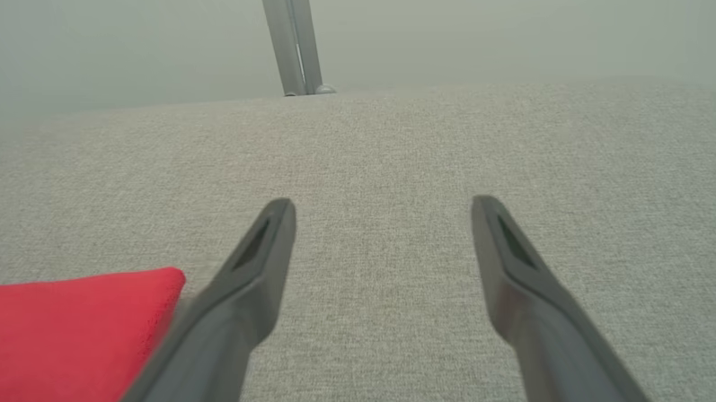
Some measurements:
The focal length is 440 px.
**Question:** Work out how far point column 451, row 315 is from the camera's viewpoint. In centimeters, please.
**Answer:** approx. 22.4 centimeters

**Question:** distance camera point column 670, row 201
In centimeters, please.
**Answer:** approx. 27.4 centimeters

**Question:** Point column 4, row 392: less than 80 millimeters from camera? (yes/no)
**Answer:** no

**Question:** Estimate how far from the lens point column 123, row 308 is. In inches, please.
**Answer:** approx. 9.1 inches

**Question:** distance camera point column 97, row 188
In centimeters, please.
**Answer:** approx. 33.5 centimeters

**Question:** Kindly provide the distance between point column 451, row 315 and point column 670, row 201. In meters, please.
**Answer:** approx. 0.170 meters

